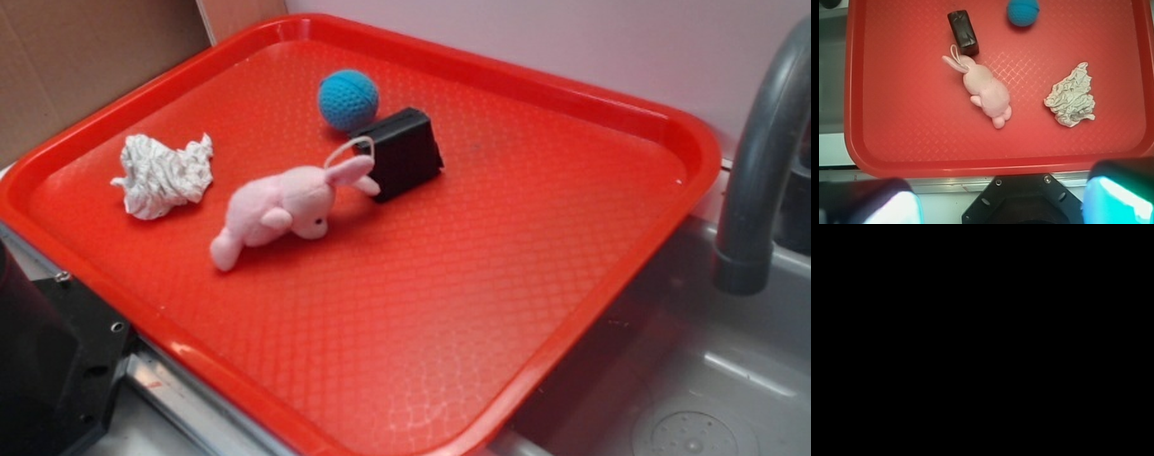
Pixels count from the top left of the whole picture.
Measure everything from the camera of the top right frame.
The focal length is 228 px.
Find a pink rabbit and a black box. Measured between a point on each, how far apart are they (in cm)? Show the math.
Pink rabbit: at (983, 87), depth ~ 25.7 cm
Black box: at (963, 32), depth ~ 25.6 cm
Difference in the image plane ~ 6.7 cm
Depth difference = 25.7 - 25.6 = 0.1 cm
Total distance = sqrt(difference in the image plane**2 + depth difference**2) = sqrt(6.7**2 + 0.1**2) = 6.7 cm
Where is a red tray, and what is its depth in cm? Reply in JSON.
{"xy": [879, 144], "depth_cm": 28.8}
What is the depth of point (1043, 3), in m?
0.31
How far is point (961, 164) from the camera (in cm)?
27.9
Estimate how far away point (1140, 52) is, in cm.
30.1
